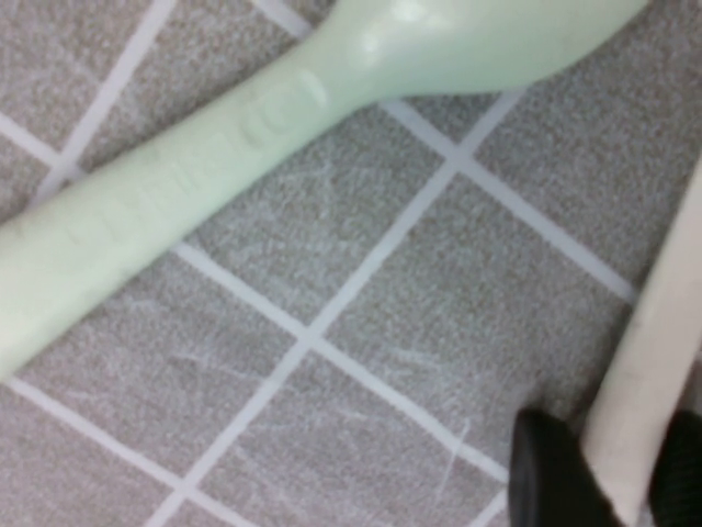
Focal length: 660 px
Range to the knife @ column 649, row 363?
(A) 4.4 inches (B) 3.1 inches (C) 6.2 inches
(A)
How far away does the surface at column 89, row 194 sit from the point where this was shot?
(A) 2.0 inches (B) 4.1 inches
(B)
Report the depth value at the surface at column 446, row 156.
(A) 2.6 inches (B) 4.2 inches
(B)
